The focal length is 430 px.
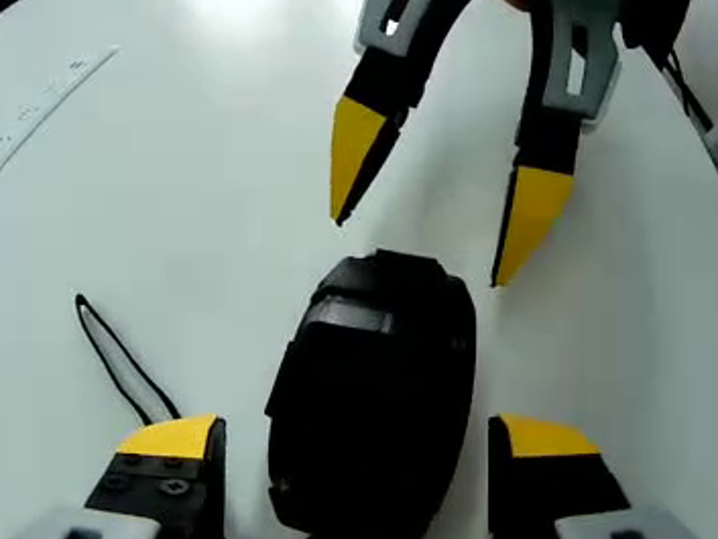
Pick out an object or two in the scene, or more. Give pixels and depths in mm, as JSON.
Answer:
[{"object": "case", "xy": [377, 391], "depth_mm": 89}]

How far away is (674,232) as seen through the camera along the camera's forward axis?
21.5 cm

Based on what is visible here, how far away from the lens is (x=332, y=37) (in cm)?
34.3

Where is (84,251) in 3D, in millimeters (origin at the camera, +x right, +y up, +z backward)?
(-154, 6, -206)

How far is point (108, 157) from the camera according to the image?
0.822ft

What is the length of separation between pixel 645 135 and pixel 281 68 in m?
0.298

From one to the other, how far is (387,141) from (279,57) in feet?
0.724

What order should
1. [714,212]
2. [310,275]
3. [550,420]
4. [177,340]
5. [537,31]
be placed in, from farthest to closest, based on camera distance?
[714,212], [310,275], [177,340], [550,420], [537,31]

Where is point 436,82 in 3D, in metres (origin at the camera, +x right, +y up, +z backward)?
(0.058, 0.140, -0.298)

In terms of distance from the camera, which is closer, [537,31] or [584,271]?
[537,31]

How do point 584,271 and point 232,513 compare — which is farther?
point 584,271

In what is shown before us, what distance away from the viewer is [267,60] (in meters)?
0.318

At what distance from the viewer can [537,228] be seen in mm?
144

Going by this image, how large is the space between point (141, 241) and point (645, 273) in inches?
10.84

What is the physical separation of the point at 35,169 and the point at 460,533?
343mm

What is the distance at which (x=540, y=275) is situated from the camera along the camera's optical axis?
0.654 feet

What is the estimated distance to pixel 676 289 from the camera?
191 mm

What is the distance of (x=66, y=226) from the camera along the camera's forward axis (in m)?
0.216
